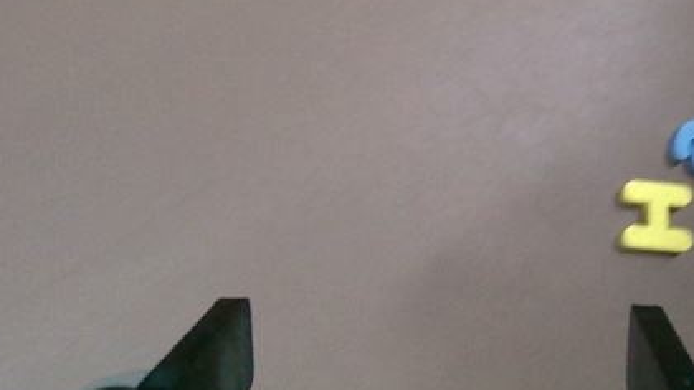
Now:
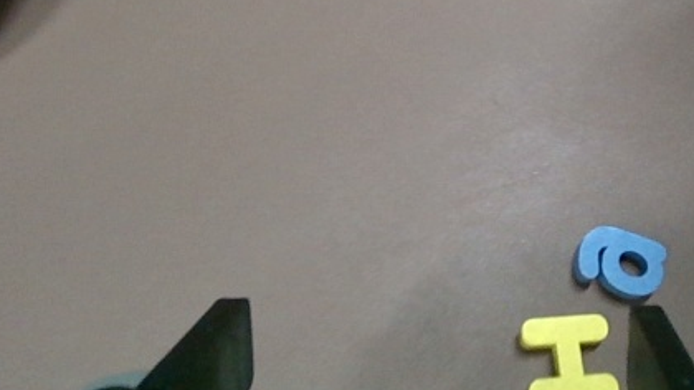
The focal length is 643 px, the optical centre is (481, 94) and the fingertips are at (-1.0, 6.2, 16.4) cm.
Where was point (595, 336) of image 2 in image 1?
[680, 202]
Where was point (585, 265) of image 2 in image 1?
[678, 148]
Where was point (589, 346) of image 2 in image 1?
[674, 209]
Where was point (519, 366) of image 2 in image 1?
[616, 216]
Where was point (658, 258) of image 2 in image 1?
out of view
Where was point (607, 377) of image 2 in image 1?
[685, 232]
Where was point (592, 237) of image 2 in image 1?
[687, 127]
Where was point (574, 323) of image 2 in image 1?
[665, 189]
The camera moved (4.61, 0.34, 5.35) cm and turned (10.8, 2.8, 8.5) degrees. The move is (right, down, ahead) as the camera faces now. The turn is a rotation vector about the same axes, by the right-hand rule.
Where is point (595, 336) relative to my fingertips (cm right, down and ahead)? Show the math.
Same point in image 1: (680, 202)
Lens distortion: small
With the camera's turn undone = (680, 202) rotated by (-10.8, -2.8, -8.5) degrees = (678, 299)
Parallax in x = 678 − 595 = 83 px
Pixels from centre = 678 − 481 = 197 px
Depth = (focal length × move right − pixels from centre × move ahead) ÷ parallax = (643 × 4.61 − 197 × 5.35) ÷ 83 = (2964.23 − 1053.95) ÷ 83 = 1910.28 ÷ 83 = 23.0 cm
Right of the camera = (x − centre x) × depth ÷ focal length = (595 − 481) × 23.0 ÷ 643 = 4.1 cm
Down from the camera = (y − centre y) × depth ÷ focal length = (336 − 94) × 23.0 ÷ 643 = 8.7 cm
From the fingertips = (right, down, depth) − fingertips = (4.1, 8.7, 23.0) − (-1.0, 6.2, 16.4) = (5.1, 2.5, 6.6) cm
Between the fingers? no
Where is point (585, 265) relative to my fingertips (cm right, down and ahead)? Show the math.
Same point in image 1: (678, 148)
Lens distortion: small
With the camera's turn undone = (678, 148) rotated by (-10.8, -2.8, -8.5) degrees = (664, 243)
Parallax in x = 664 − 585 = 79 px
Pixels from centre = 664 − 481 = 183 px
Depth = (focal length × move right − pixels from centre × move ahead) ÷ parallax = (643 × 4.61 − 183 × 5.35) ÷ 79 = (2964.23 − 979.05) ÷ 79 = 1985.18 ÷ 79 = 25.1 cm
Right of the camera = (x − centre x) × depth ÷ focal length = (585 − 481) × 25.1 ÷ 643 = 4.1 cm
Down from the camera = (y − centre y) × depth ÷ focal length = (265 − 94) × 25.1 ÷ 643 = 6.7 cm
From the fingertips = (right, down, depth) − fingertips = (4.1, 6.7, 25.1) − (-1.0, 6.2, 16.4) = (5.1, 0.5, 8.7) cm
Between the fingers? no
